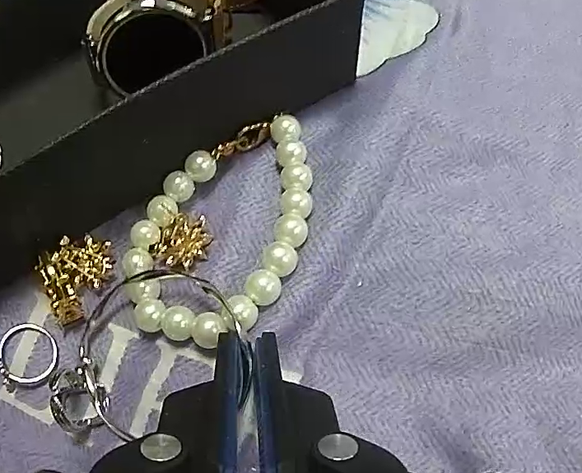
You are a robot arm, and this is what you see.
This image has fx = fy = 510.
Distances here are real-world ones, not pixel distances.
(1) Tell me the distance between the point at (535, 203) and the point at (277, 290). No need to be exact. Write numbers in words.
Solution: nine centimetres
(2) the depth at the point at (364, 262)? No need to be exact. Write numbers in words.
Solution: fourteen centimetres
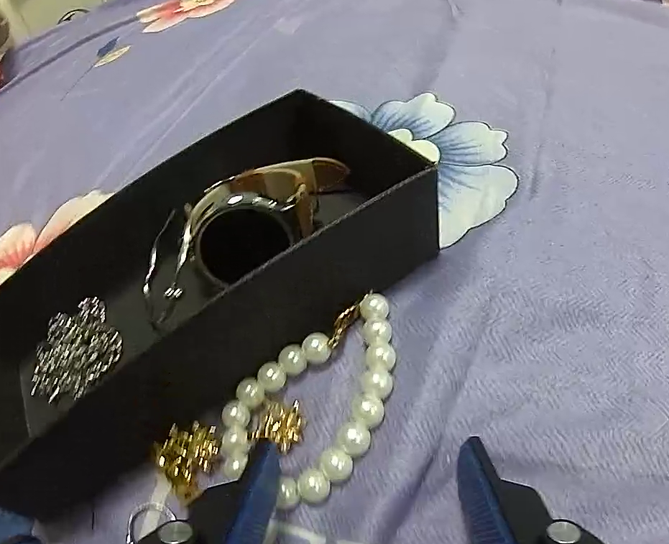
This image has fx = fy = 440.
(3) Tell me the distance between the point at (294, 210) and the point at (490, 227). No need to be exact. Write numbers in words.
Solution: eight centimetres
(4) the depth at the point at (274, 251)? No need to be exact. Write numbers in words.
Solution: seventeen centimetres
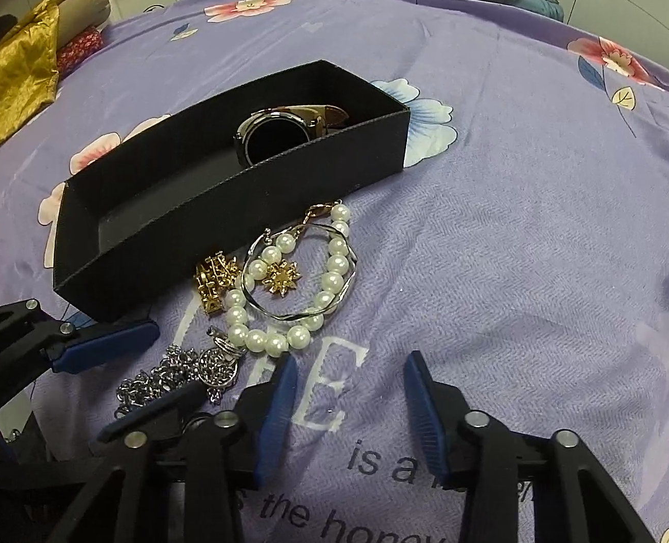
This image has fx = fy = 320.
(5) Tell me the distance between the point at (580, 355) and the point at (252, 304). No need to be exact. Write numbers in words.
Solution: fifteen centimetres
(6) the depth at the point at (580, 355)? No need to be exact. Write numbers in words.
Solution: eleven centimetres
